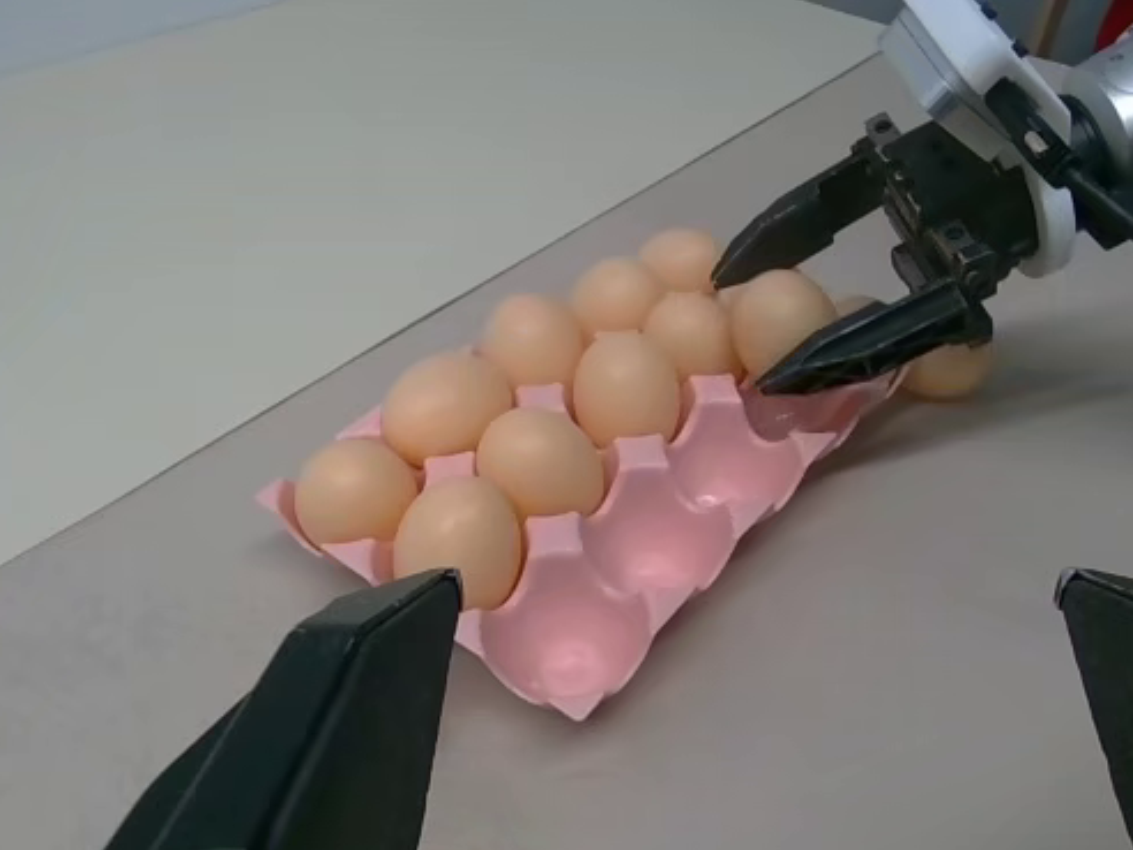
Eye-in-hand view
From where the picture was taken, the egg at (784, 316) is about 32.6 cm away.
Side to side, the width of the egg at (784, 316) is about 3.7 cm.
